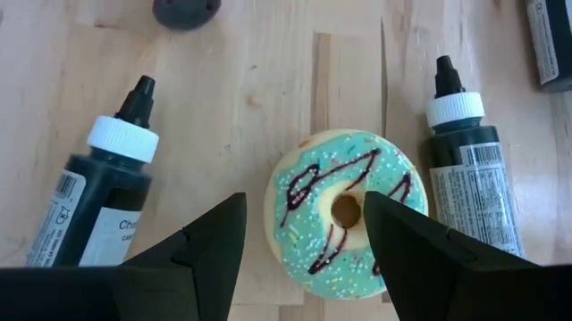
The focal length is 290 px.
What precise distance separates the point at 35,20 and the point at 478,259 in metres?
0.216

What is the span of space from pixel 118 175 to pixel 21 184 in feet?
0.209

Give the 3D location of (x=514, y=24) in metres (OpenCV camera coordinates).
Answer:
(0.158, -0.092, 0.198)

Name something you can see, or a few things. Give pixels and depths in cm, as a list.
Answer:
- green-iced donut (344, 214): 14.9 cm

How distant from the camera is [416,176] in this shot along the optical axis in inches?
5.56

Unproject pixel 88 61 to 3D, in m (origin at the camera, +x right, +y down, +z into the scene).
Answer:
(-0.105, -0.052, 0.152)

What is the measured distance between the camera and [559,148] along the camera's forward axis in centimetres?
19.0

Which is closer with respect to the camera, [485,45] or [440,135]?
[440,135]

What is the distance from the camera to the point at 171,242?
6.7cm

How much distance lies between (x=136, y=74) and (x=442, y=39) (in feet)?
0.619

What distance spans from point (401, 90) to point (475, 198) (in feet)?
0.246

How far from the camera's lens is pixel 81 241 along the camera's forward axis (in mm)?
112

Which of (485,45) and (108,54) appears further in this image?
(485,45)

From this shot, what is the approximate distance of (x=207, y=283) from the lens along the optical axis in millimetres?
64

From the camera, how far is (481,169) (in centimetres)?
14.1

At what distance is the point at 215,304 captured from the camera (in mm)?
71

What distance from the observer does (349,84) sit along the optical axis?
173 millimetres

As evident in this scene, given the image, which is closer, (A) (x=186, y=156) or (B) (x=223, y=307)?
(B) (x=223, y=307)
